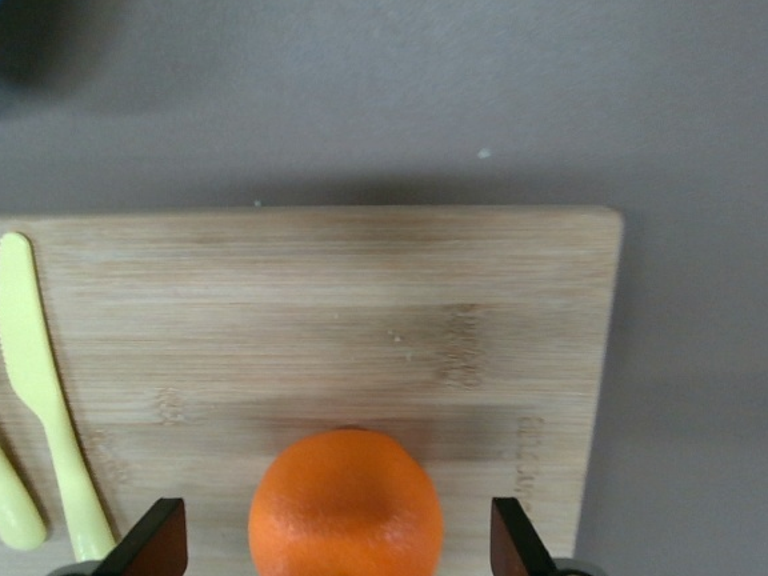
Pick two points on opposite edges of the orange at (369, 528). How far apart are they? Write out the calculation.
True span ≈ 7.2 cm
Edge pixels: (248, 528), (442, 528)
Apparent span = 442 - 248 = 194 px
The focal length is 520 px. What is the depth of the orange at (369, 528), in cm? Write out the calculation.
Distance from the camera = focal length × true span / apparent span = 520 × 7.2 / 194 = 19.3 cm
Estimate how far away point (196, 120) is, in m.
0.188
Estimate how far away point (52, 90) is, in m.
0.187
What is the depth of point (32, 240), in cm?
19.8
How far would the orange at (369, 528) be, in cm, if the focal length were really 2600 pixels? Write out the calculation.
Distance from the camera = focal length × true span / apparent span = 2600 × 7.2 / 194 = 96.5 cm
